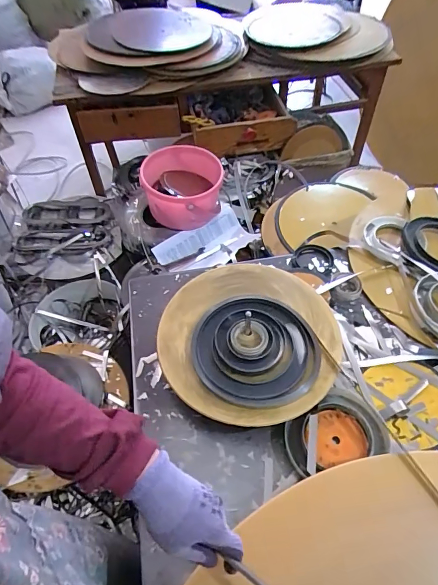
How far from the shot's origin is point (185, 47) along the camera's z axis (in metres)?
1.159

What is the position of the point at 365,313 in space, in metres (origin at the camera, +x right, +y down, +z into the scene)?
(0.270, 0.038, 0.707)

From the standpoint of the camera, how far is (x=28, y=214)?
4.233ft

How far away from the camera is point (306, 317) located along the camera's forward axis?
632 millimetres

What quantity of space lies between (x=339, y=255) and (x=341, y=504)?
48.2 cm

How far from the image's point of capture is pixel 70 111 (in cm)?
115.7

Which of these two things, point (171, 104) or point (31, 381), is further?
point (171, 104)

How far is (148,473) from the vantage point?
1.220 ft

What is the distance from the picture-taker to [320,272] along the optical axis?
2.490 feet

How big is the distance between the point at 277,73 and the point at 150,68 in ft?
1.357

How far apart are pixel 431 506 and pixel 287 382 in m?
0.222

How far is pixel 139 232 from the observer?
1.081 meters

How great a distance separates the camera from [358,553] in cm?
43.3

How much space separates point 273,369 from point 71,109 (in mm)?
1032

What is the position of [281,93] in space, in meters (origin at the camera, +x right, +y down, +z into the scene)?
(0.223, -0.710, 1.366)

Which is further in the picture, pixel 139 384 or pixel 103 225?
pixel 103 225

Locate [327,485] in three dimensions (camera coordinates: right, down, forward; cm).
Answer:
(13.4, 23.9, 47.4)

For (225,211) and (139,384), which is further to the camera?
(225,211)

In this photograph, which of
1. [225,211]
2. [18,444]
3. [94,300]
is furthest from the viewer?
[94,300]

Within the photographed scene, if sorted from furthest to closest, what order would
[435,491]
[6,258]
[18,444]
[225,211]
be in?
[6,258], [225,211], [435,491], [18,444]

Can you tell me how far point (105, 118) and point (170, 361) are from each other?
924 millimetres

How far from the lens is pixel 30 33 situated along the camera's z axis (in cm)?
216.6

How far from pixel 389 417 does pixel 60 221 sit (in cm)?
113.4
